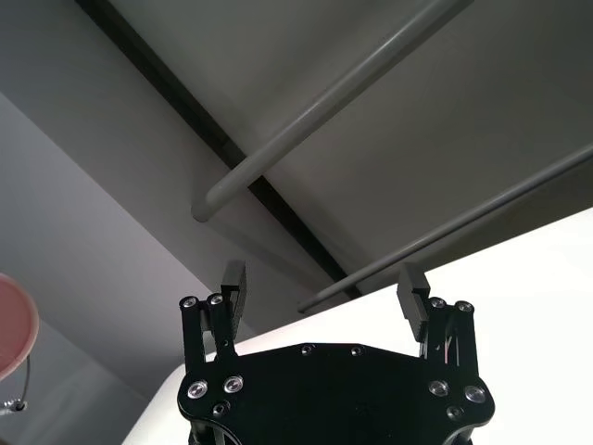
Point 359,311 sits 20.0 inches from the camera.
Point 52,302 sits 35.9 inches from the camera.
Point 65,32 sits 30.8 inches from the camera.
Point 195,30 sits 32.7 inches from the camera.
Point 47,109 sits 26.0 inches from the camera.
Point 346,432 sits 3.7 inches from the camera.
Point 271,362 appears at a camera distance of 4.4 inches.
